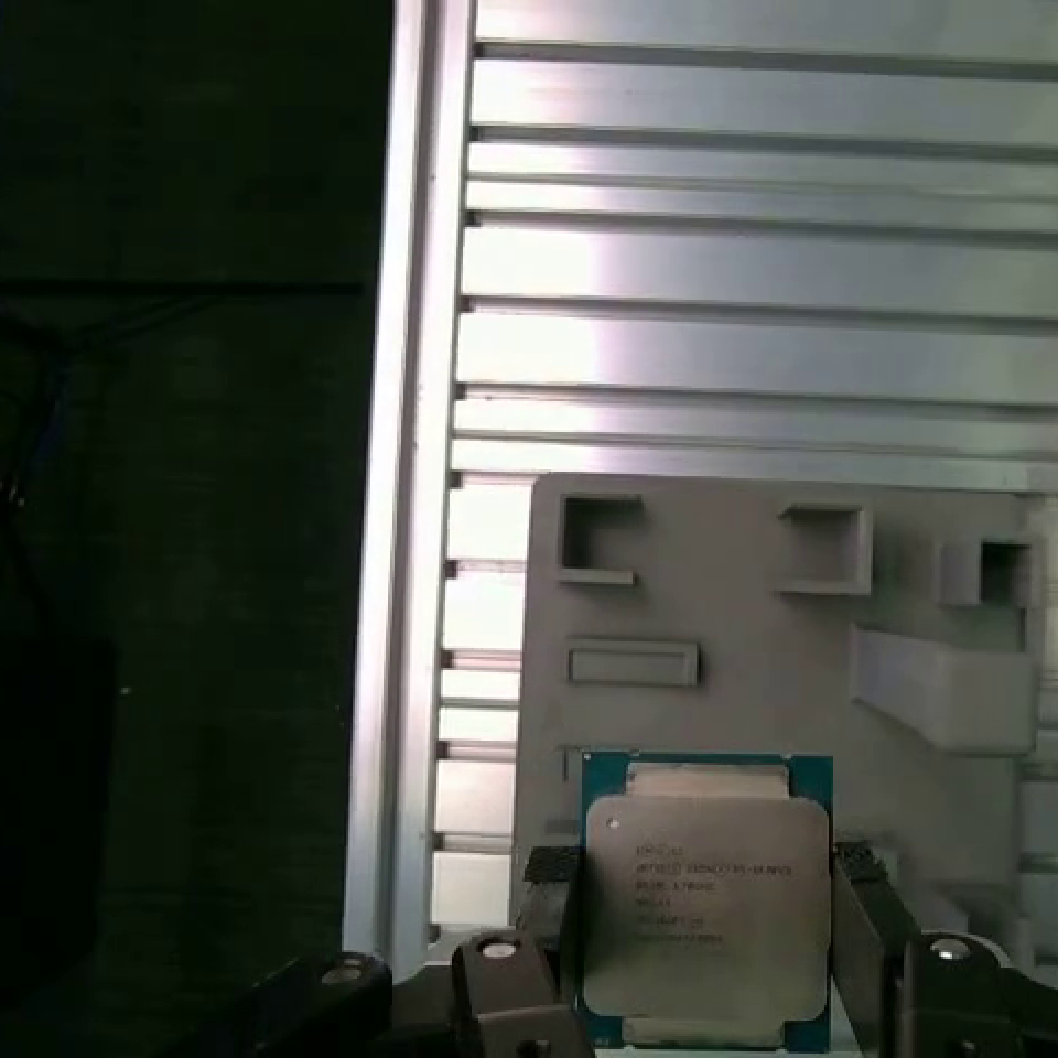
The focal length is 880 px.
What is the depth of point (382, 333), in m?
0.393
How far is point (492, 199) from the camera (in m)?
0.398
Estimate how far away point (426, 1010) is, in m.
0.105
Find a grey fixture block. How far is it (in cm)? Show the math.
Position in the image: (968, 699)
Edge pixels: (934, 745), (949, 644)
Apparent size = sqrt((949 - 934)^2 + (745 - 644)^2) = 102 px
True size: about 2.8 cm
Depth = focal length * true size / apparent size = 880 * 2.8 / 102 = 24.2 cm
